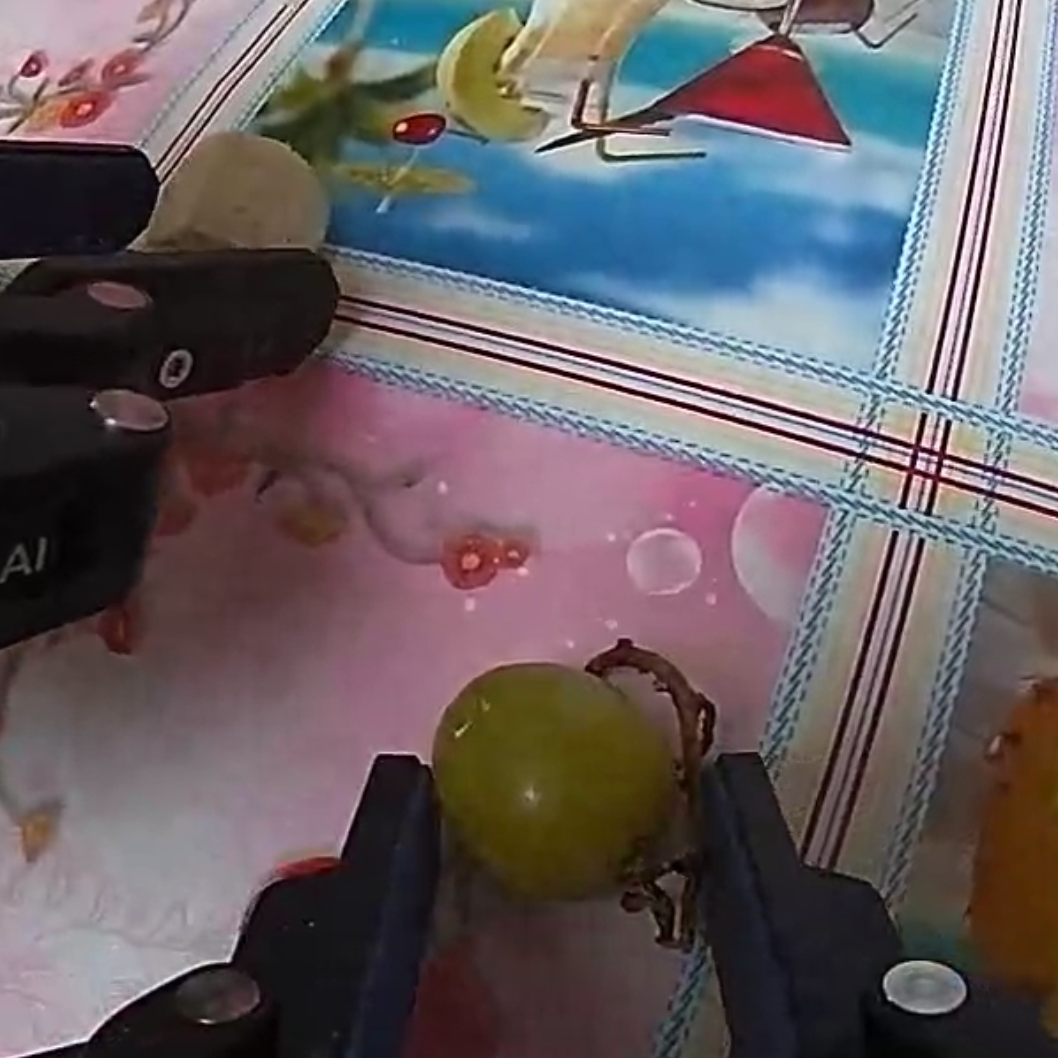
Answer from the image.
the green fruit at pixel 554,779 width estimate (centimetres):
2.5
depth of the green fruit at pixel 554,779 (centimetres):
10.8
